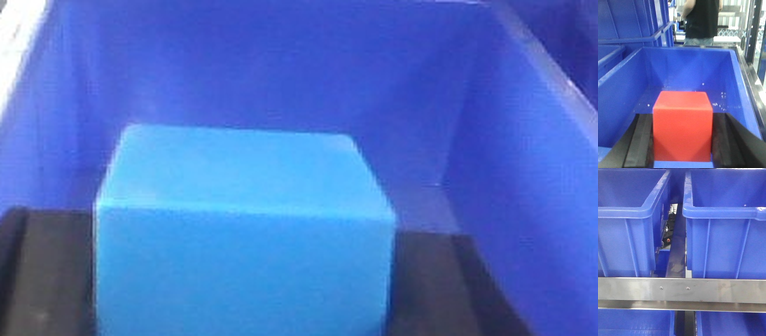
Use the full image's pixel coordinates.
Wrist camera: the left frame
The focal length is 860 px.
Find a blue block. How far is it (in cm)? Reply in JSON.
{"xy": [244, 314], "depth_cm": 10.2}
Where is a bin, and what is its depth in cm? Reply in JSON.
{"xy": [555, 224], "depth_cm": 51.0}
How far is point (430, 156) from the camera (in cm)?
70.4
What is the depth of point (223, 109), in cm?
68.5
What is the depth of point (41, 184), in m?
0.560
